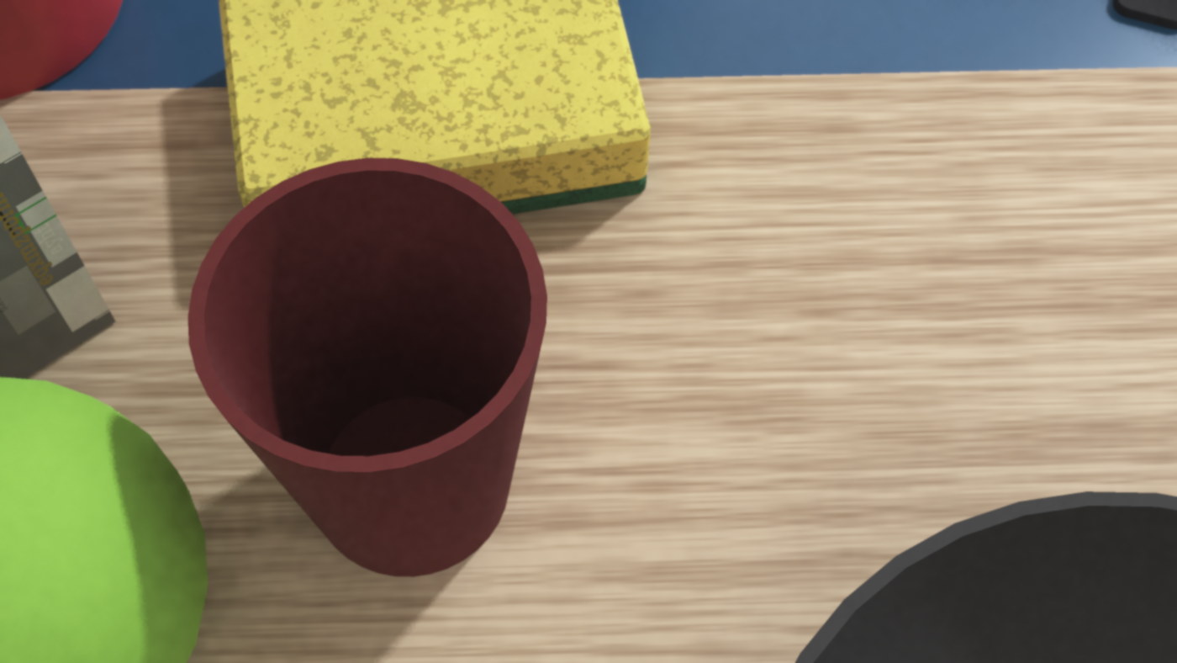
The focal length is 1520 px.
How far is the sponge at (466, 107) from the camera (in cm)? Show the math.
True span ≈ 10.2 cm
Opposite edges: (229, 107), (644, 107)
Span in pixels = 644 - 229 = 415 px
Distance = focal length × true span / span in pixels = 1520 × 10.2 / 415 = 37.4 cm
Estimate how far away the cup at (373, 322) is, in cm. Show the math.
True span ≈ 8.0 cm
Opposite edges: (263, 193), (510, 483)
Span in pixels = √((510 - 263)² + (483 - 193)²) = 381 px
Distance = focal length × true span / span in pixels = 1520 × 8.0 / 381 = 31.9 cm
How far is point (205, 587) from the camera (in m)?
0.310
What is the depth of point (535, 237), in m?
0.390
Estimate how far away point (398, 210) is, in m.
0.306
